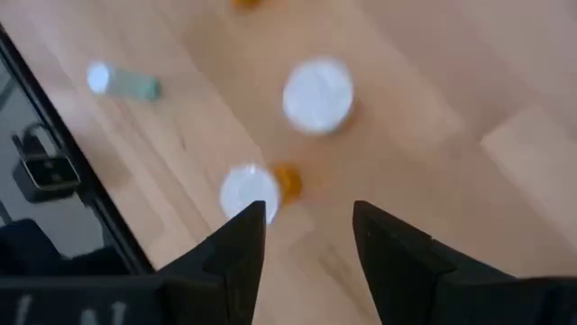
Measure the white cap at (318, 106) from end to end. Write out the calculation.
Real size ≈ 4.7 cm
Edges: (318, 58), (318, 134)
Apparent size = 134 - 58 = 76 px
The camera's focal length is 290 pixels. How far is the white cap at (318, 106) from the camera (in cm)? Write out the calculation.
Depth = focal length * real size / apparent size = 290 * 4.7 / 76 = 17.9 cm
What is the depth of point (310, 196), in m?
0.255
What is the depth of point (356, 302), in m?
0.247
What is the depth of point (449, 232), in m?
0.220
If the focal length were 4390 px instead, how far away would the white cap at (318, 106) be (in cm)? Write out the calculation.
Depth = focal length * real size / apparent size = 4390 * 4.7 / 76 = 271.5 cm
